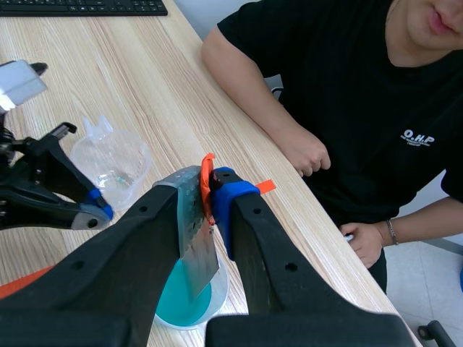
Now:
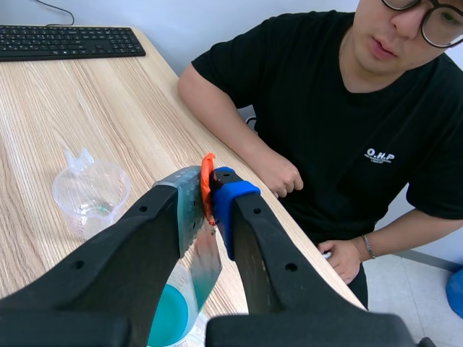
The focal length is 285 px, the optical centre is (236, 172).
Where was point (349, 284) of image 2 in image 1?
[369, 268]
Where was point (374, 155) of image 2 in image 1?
[411, 137]
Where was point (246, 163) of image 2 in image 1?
[271, 137]
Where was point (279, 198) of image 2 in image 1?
[304, 177]
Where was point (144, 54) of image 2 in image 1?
[166, 13]
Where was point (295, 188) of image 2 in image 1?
[322, 167]
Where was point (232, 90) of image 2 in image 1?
[260, 58]
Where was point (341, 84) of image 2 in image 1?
[384, 56]
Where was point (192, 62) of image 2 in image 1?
[218, 24]
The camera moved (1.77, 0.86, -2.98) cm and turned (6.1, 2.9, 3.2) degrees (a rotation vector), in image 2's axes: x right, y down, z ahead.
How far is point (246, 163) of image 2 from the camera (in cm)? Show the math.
Match in image 1: (271, 137)
Lens distortion: small
With the camera's turn undone = (271, 137) rotated by (-6.1, -2.9, -3.2) degrees = (255, 166)
Disparity in x = 255 - 246 = 9 px, too small to triangulate
Estimated depth ≈ 61.4 cm
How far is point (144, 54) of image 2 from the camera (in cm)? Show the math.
Match in image 1: (166, 13)
Lens distortion: small
With the camera's turn undone = (166, 13) rotated by (-6.1, -2.9, -3.2) degrees = (147, 53)
Disparity in x = 147 - 144 = 3 px, too small to triangulate
Estimated depth ≈ 75.2 cm
